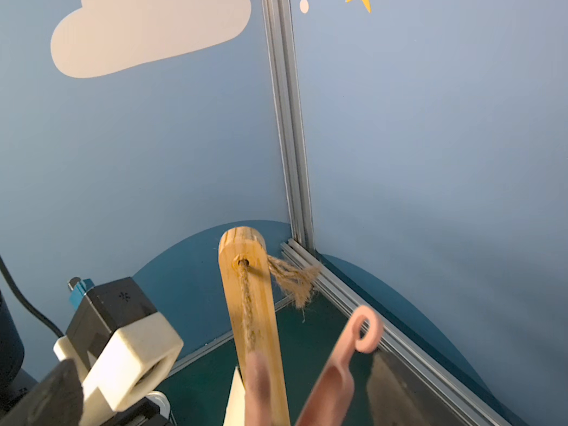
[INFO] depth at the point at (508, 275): 46.4 centimetres
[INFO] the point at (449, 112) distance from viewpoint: 43.3 centimetres
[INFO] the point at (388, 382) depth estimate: 10.1 centimetres
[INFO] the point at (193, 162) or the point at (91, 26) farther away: The point at (193, 162)
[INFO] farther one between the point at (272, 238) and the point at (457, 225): The point at (272, 238)
